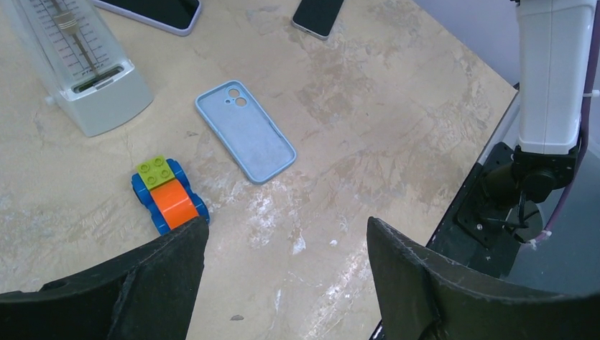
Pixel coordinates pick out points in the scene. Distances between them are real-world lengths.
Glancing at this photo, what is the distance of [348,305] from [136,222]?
0.898 feet

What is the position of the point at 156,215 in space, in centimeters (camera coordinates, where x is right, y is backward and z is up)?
(-15.8, -33.9, -5.0)

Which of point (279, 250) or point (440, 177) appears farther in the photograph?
point (440, 177)

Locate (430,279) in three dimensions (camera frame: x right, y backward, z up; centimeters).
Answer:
(3.3, -7.8, -2.8)

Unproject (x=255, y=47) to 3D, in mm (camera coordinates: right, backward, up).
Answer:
(-71, -496, 196)

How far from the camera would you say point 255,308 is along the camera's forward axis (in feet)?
1.17

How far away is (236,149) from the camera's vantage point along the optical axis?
418mm

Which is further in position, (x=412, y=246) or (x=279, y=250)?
(x=279, y=250)

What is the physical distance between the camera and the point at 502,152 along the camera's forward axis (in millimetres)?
533

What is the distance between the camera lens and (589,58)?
0.32 m

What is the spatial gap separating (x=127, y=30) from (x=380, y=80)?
404 mm

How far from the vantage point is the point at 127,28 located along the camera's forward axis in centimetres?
44.9

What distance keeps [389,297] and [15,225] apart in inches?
15.61

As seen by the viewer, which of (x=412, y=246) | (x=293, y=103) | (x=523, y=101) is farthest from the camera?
(x=293, y=103)

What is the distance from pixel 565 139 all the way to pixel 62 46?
1.779 ft

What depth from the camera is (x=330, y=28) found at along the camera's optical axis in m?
0.55

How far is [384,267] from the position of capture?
11.8cm

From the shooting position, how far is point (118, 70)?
0.35 m

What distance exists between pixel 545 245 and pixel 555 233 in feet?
0.11

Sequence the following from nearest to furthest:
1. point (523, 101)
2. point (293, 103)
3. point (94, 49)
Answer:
point (94, 49)
point (523, 101)
point (293, 103)

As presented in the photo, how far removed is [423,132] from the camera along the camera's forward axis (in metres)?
0.52

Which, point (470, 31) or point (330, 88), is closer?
point (330, 88)

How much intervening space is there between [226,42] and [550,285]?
0.62 meters
